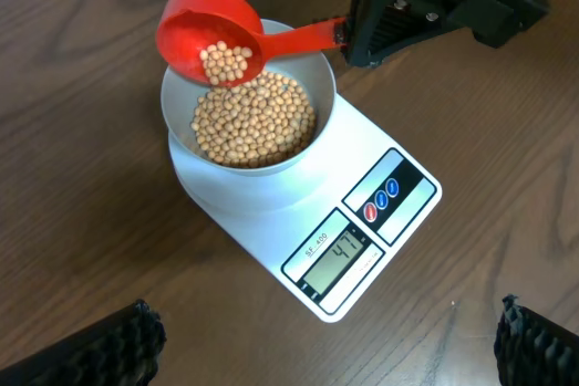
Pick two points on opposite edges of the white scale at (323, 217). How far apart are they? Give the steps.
Physical size ≈ 15.1 cm
Opposite edges: (239, 243), (361, 114)
Size in the image = sqrt((361 - 239)^2 + (243 - 114)^2) = 178 px
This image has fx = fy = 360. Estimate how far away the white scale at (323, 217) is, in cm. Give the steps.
Distance = focal length * physical size / size in the image = 360 * 15.1 / 178 = 30.5 cm
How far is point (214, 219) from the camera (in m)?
0.284
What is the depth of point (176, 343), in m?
0.278
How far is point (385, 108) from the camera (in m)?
0.346
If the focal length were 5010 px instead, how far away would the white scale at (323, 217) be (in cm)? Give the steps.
Distance = focal length * physical size / size in the image = 5010 * 15.1 / 178 = 425.0 cm
